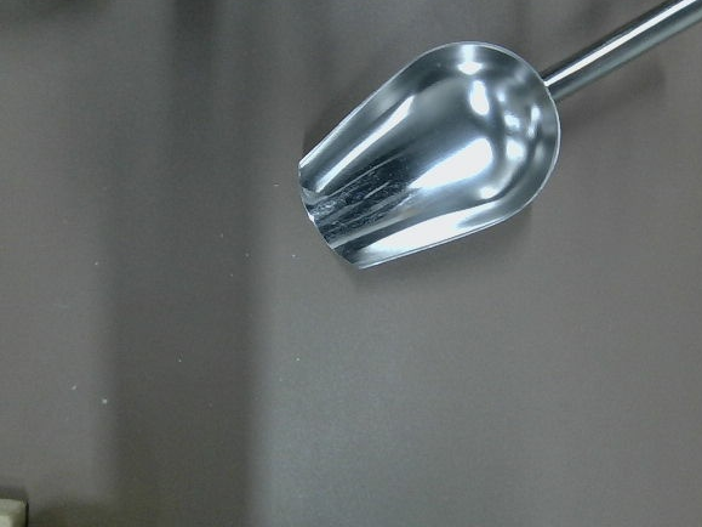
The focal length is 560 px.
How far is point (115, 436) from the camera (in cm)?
33.9
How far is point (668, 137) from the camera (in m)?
0.340
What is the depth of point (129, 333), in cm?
33.4
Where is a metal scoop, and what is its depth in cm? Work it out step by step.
Position in the image: (451, 147)
Edge pixels: (462, 43), (555, 160)
Apparent size = √((555 - 462)² + (160 - 43)²) = 149 px
True size ≈ 8.0 cm
Depth = focal length · true size / apparent size = 560 · 8.0 / 149 = 30.1 cm
